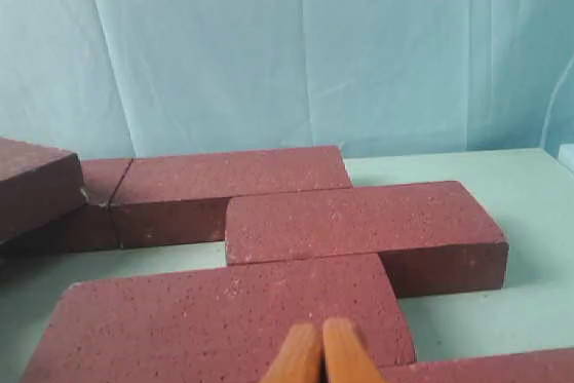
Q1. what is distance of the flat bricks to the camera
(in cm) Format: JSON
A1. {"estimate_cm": 34.6}

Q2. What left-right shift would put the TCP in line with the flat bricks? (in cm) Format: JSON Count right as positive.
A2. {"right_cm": -6.5}

